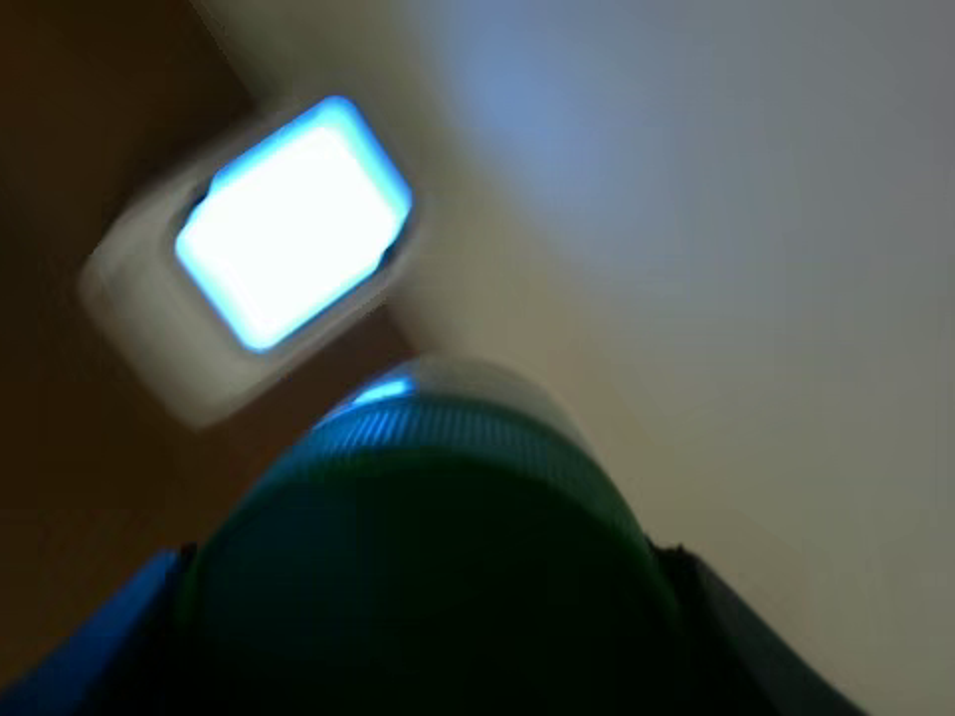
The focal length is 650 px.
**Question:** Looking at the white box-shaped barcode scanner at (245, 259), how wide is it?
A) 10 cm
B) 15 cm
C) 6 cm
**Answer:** A

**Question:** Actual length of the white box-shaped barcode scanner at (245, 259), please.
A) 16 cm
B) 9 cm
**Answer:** A

